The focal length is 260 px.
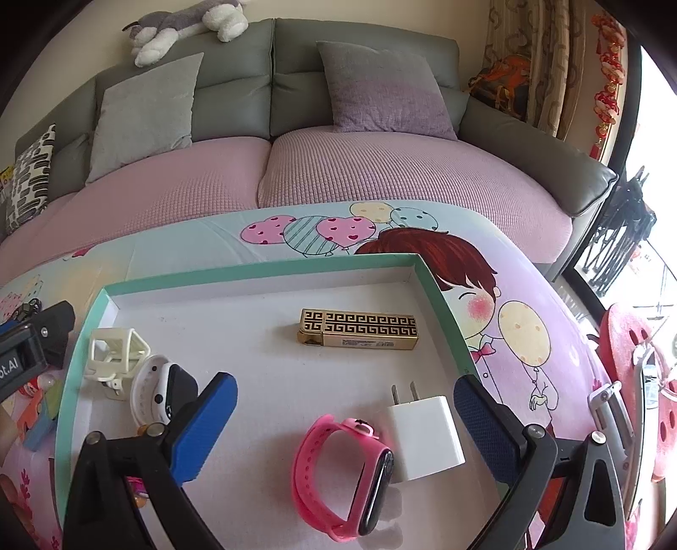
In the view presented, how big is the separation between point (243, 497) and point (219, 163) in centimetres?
57.1

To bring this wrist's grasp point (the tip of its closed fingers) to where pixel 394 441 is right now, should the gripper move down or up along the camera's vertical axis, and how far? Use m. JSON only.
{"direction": "down", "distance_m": 0.035}

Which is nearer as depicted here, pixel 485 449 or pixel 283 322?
pixel 485 449

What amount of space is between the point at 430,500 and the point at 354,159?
0.496 metres

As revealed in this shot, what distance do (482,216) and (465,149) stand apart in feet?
1.460

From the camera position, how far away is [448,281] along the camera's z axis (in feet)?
0.731

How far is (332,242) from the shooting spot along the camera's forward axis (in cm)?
25.2

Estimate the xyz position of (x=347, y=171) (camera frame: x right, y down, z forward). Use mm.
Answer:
(6, -216, 403)

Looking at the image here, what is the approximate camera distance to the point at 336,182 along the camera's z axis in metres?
0.387

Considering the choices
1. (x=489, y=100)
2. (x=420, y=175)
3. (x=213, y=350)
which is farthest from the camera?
(x=489, y=100)

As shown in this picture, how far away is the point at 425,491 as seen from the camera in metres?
0.115

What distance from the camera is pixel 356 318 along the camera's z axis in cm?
17.7

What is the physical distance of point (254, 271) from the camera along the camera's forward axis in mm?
192

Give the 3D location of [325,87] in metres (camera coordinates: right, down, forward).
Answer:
(-0.058, -0.671, 0.623)

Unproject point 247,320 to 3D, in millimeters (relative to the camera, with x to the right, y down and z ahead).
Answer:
(-73, 17, 188)

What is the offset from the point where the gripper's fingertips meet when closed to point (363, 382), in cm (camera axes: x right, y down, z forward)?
(1.2, 1.8, 3.2)

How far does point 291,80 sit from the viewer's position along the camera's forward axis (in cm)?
62.3

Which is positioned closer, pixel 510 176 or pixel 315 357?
pixel 315 357

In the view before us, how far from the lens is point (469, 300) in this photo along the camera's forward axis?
0.208 metres

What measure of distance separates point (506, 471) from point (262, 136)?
94.0cm

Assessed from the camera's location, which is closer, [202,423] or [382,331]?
[202,423]

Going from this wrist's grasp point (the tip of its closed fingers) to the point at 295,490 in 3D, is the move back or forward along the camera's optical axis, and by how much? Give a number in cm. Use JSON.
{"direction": "back", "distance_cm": 2.4}

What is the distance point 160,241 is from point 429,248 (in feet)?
1.019

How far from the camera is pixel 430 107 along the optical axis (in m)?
0.618

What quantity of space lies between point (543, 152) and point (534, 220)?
317 mm

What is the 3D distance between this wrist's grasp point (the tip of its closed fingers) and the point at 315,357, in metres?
0.048

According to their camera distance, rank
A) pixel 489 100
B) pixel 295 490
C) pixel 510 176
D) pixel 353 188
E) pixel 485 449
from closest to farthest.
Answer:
pixel 485 449
pixel 295 490
pixel 353 188
pixel 510 176
pixel 489 100
